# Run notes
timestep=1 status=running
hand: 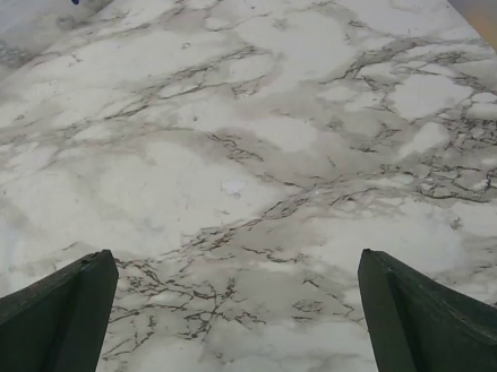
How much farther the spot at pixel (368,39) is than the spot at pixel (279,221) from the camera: 102 mm.
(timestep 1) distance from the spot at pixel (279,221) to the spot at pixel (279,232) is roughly 8 mm
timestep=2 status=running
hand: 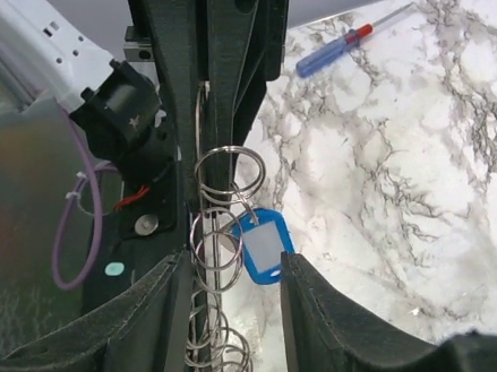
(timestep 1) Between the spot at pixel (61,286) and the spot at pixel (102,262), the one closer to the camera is the spot at pixel (61,286).
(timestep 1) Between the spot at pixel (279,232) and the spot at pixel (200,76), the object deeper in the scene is the spot at pixel (200,76).
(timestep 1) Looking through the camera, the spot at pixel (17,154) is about 287 mm away.
